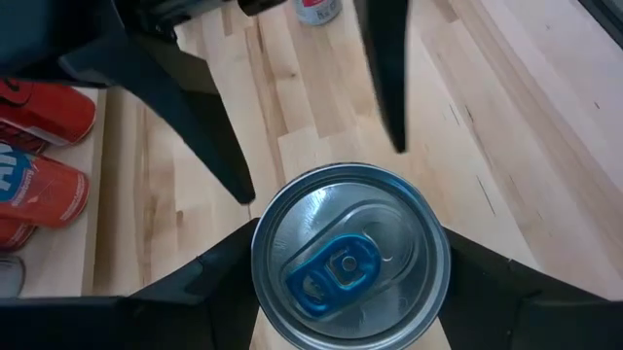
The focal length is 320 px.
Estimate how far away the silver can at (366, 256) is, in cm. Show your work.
Actual span ≈ 5.1 cm
Edge pixels: (252, 256), (449, 256)
Apparent span = 449 - 252 = 197 px
Distance from the camera = focal length × actual span / apparent span = 320 × 5.1 / 197 = 8.3 cm
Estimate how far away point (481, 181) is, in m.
0.263
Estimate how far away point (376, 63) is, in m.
0.110
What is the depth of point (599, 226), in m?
0.228
